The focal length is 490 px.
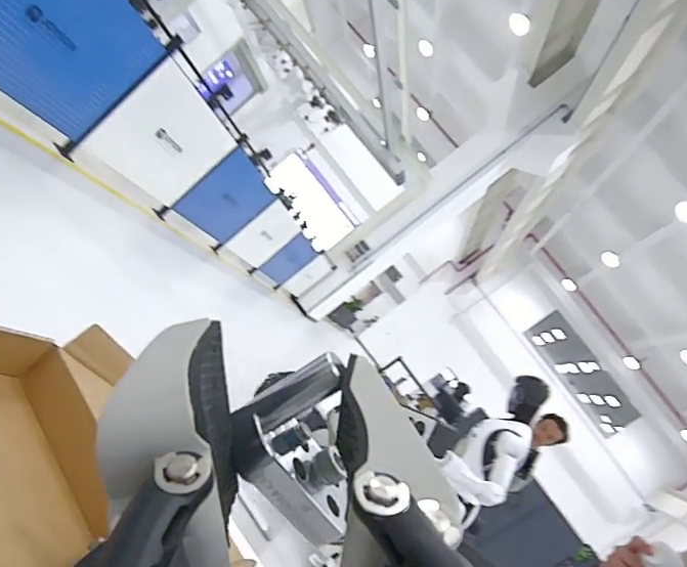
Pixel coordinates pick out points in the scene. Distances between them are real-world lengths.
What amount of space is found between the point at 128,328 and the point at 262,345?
7.511 feet

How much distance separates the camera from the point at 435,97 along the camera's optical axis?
7.82m

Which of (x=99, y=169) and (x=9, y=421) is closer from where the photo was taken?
(x=9, y=421)

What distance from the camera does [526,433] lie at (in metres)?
2.35

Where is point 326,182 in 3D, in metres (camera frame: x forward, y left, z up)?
(7.649, 0.269, 1.470)

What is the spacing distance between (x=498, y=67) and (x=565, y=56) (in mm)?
742

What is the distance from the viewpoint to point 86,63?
10.546ft

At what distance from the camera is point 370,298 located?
8371mm

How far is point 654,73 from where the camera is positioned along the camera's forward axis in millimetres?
4947

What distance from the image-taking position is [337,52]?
320.59 inches

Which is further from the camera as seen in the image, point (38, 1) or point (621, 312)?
point (621, 312)

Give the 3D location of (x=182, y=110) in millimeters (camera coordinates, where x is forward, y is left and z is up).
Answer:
(4004, 1267, 1364)

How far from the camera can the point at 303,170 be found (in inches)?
297.60

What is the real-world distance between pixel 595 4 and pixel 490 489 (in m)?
4.80

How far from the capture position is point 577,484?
6642 millimetres

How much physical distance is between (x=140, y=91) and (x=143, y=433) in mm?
4051

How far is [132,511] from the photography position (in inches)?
2.92

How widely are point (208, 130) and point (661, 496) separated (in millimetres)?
7135

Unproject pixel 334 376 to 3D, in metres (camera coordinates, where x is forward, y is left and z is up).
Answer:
(0.131, 0.002, -0.025)

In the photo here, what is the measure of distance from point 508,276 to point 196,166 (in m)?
5.52

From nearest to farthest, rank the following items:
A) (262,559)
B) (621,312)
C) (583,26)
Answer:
(262,559) < (583,26) < (621,312)

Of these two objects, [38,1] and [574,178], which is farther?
[574,178]

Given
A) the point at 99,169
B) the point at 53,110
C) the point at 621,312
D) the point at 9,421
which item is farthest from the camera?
the point at 621,312
